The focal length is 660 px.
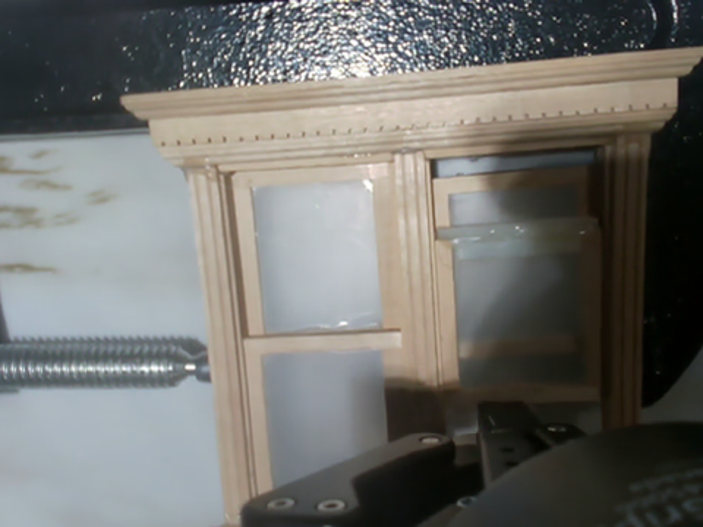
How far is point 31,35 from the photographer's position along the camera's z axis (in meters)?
0.216

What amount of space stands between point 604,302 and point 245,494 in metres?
0.134

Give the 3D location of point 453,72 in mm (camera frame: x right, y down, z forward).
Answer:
(29, -54, 184)

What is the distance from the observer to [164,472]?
257 millimetres

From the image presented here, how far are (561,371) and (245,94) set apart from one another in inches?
5.08

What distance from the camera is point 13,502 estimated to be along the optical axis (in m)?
0.267

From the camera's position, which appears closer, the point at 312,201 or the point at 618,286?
the point at 618,286

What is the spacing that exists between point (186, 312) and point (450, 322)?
0.314 ft

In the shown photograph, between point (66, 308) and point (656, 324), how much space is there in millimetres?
203

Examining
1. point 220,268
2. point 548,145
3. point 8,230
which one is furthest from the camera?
point 8,230

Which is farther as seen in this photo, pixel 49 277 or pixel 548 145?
pixel 49 277

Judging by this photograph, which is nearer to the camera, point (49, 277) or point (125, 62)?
point (125, 62)

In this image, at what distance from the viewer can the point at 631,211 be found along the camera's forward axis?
19.0 centimetres

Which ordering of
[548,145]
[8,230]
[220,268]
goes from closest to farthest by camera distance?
1. [548,145]
2. [220,268]
3. [8,230]

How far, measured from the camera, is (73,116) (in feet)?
0.717

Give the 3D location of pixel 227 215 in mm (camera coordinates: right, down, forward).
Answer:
(-39, -15, 212)

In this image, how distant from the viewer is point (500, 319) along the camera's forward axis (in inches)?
8.16

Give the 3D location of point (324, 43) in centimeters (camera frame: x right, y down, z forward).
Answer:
(-0.8, -6.8, 20.6)

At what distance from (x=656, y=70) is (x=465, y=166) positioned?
0.058m

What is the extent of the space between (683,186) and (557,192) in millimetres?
39

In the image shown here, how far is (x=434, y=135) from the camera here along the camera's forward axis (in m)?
0.192

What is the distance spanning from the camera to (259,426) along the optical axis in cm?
22.4

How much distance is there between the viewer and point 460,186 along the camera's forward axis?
0.662ft
